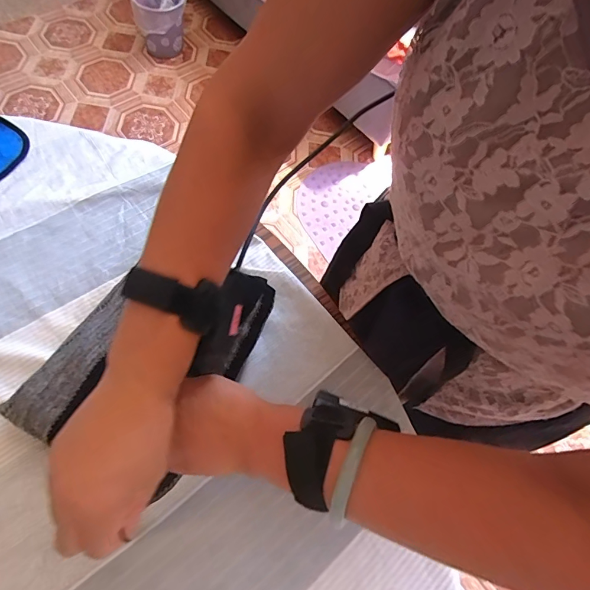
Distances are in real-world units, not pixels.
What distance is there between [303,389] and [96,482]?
0.221 meters

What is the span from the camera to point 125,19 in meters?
1.713

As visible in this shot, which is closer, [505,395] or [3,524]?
[3,524]

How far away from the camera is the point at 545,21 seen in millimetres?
163

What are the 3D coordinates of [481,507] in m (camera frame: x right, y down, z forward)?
(0.095, 0.108, 0.232)

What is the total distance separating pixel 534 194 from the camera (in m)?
0.204

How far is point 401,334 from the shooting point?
0.471m

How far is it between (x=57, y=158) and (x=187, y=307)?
0.371 m

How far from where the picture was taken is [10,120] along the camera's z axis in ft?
1.594

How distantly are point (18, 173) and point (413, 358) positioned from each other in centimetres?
52.6

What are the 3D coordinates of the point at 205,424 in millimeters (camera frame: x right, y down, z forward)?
(-67, 94, 303)

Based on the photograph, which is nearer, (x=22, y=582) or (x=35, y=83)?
(x=22, y=582)

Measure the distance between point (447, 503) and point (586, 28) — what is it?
0.237 m

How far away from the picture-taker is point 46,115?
1447mm

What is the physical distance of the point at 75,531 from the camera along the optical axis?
9.52 inches

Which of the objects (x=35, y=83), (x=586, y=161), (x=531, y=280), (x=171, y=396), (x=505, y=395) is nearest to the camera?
(x=586, y=161)

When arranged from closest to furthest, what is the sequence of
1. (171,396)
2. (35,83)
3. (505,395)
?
(171,396) → (505,395) → (35,83)

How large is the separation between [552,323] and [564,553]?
0.336 ft

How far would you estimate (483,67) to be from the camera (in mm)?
185

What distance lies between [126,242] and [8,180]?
0.576 ft

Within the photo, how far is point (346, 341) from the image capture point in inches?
17.46

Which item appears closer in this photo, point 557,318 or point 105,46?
point 557,318

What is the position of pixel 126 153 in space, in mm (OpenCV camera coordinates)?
(-225, -189, 500)
